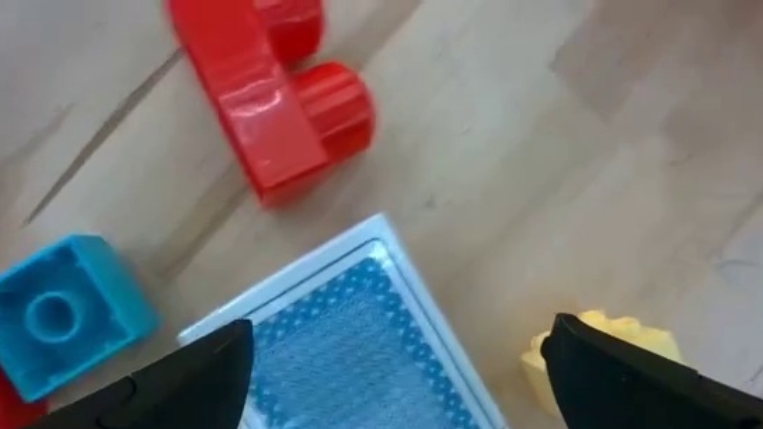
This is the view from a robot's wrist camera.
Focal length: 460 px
Prompt: To get to the blue block near x=62, y=310, does the red two-stud block near x=295, y=118 need to travel up or down in the frame?
Response: Down

Prompt: Which way must the red two-stud block near x=295, y=118 move to reach the blue block near x=62, y=310, left or right?
Response: Left

Prompt: Someone wants to drag the blue card to the blue block near x=62, y=310. Do they drag it right or left in the picture?
Response: Left

Prompt: Does a forward translation of 5 centimetres leave the gripper's fingertips short of the point level with the red two-stud block near x=295, y=118?
Response: No

